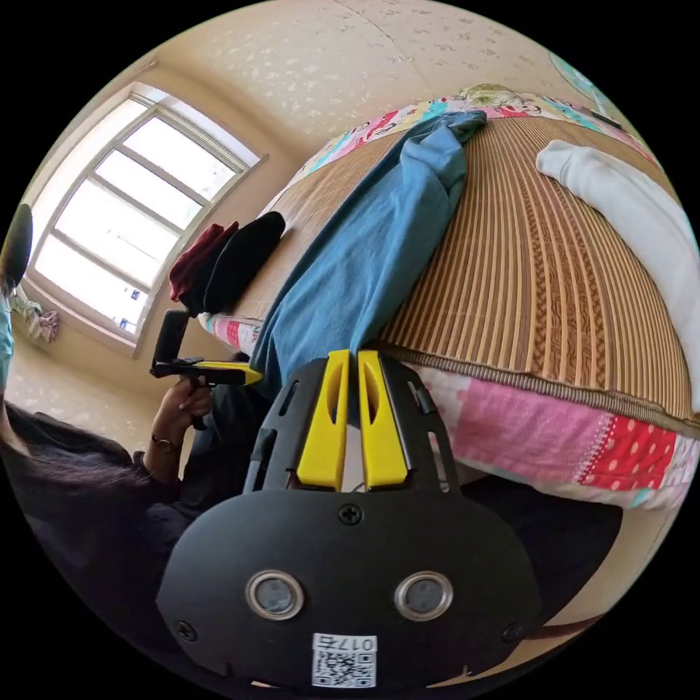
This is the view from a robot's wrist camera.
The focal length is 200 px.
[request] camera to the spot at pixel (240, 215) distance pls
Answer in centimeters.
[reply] 105.2cm
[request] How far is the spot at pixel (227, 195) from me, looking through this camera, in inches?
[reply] 36.9in
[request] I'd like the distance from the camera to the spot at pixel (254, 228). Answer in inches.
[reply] 14.6in
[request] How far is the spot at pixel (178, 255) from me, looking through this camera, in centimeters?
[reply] 89.3cm
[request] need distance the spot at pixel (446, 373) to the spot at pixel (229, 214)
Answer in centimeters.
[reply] 155.4cm
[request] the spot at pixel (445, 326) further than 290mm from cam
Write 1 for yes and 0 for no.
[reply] 0
